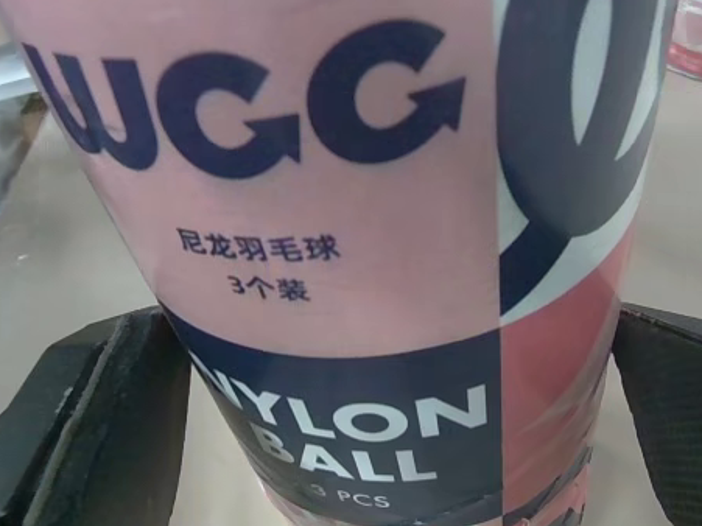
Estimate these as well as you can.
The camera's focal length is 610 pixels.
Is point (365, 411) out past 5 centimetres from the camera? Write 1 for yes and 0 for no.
1

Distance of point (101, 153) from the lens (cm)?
About 5.5 centimetres.

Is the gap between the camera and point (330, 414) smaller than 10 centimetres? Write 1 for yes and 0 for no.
1

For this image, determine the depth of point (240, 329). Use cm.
It's 6.1 centimetres away.

